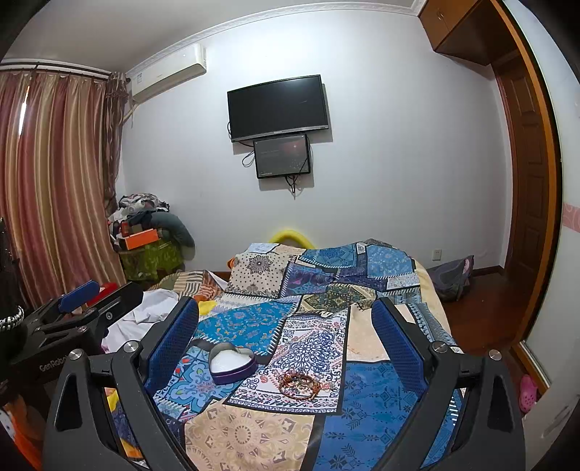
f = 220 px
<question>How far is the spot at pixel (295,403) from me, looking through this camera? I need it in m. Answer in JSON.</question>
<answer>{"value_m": 0.267}</answer>
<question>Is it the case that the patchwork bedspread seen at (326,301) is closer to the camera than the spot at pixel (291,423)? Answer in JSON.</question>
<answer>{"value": false}</answer>
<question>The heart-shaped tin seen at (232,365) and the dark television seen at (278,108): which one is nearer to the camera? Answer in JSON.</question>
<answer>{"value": "heart-shaped tin"}</answer>
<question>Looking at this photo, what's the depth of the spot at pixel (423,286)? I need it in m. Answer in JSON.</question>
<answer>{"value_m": 0.683}</answer>
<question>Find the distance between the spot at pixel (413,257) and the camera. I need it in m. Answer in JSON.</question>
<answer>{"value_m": 1.609}</answer>
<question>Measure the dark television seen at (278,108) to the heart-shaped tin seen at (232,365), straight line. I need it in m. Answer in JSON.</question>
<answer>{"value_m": 1.599}</answer>
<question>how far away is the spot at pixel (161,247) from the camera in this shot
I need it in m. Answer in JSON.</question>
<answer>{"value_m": 1.679}</answer>
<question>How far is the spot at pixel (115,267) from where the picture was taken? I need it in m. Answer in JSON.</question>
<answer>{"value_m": 1.562}</answer>
